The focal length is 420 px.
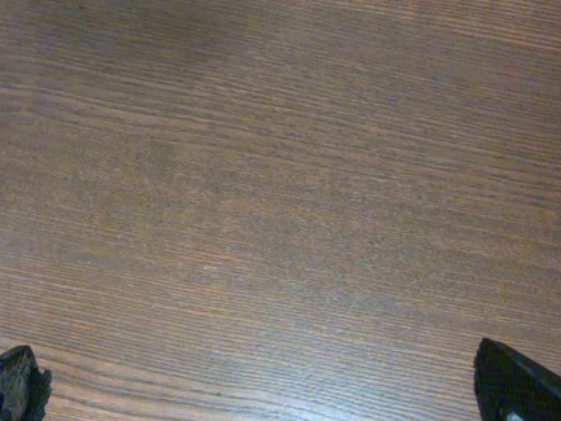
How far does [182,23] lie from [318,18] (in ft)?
0.29

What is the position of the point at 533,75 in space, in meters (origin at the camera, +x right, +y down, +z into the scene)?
(0.167, -0.090, 0.296)

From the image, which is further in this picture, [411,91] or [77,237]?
[411,91]

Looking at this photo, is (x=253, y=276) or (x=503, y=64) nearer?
(x=253, y=276)

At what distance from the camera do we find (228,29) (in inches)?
10.64

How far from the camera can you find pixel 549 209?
0.950 feet

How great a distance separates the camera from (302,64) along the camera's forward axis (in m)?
0.28

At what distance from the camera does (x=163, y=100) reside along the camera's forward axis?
10.28 inches

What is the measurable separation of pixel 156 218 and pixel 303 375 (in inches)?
5.24

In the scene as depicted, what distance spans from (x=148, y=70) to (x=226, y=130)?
0.205 ft

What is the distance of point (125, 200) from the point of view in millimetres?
253

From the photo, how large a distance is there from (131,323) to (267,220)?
0.343 ft

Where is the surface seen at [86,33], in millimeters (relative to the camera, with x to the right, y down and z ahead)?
(-124, -113, 258)

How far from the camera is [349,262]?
0.883 ft

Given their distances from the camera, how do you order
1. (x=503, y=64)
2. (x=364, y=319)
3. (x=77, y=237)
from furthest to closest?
(x=503, y=64)
(x=364, y=319)
(x=77, y=237)

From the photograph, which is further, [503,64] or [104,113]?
[503,64]

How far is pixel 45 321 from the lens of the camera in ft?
0.79

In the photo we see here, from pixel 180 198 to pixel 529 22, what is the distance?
261 mm

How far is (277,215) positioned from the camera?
0.870 ft

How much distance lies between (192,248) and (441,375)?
175mm

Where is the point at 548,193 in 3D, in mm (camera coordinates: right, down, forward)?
(174, -11, 290)

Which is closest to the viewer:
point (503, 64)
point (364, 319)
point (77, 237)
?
point (77, 237)

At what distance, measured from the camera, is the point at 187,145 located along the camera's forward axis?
10.27 inches
